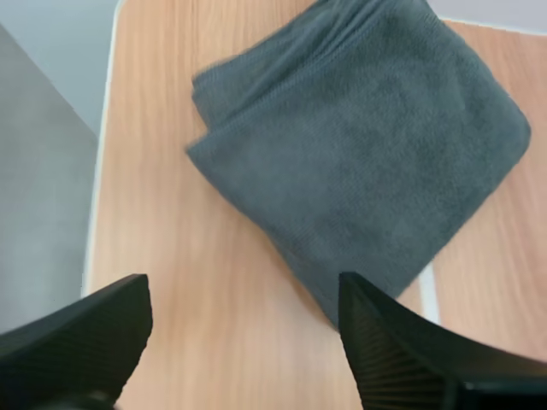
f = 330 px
Operator: From where this photo was taken, how far away is the towel at x=367, y=162?
A: 47.7 cm
B: 24.0 cm
C: 33.8 cm
Robot: B: 24.0 cm
Operator: i need the depth for pixel x=414, y=159
A: 8.3 cm
B: 17.2 cm
C: 24.7 cm
D: 12.0 cm
Robot: C: 24.7 cm
Operator: Which one's nearer, pixel x=62, y=202 or pixel x=481, y=341?
A: pixel x=62, y=202
B: pixel x=481, y=341
Robot: B: pixel x=481, y=341
Operator: Along the viewing direction, how far away is pixel x=343, y=374?
A: 31.1 cm
B: 21.2 cm
Robot: B: 21.2 cm
Operator: Determine the distance from pixel x=343, y=374 to pixel x=414, y=159.
A: 9.4 cm
B: 15.9 cm
Robot: B: 15.9 cm
Operator: So how far is the towel at x=367, y=162 from pixel x=195, y=203?
A: 19.1 cm
B: 12.5 cm
Robot: B: 12.5 cm
Operator: In the actual world, pixel x=481, y=341 is how far from pixel x=452, y=157?
A: 6.7 cm
B: 3.4 cm
C: 13.5 cm
Robot: C: 13.5 cm
